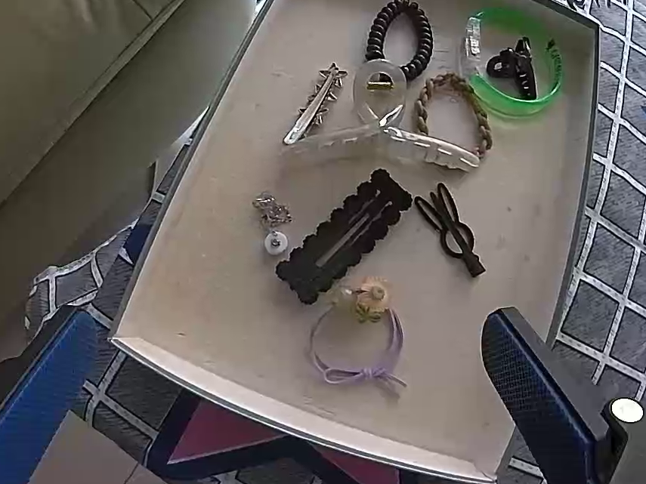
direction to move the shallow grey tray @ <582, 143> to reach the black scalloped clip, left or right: left
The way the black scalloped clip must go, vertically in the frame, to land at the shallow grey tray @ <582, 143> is up.
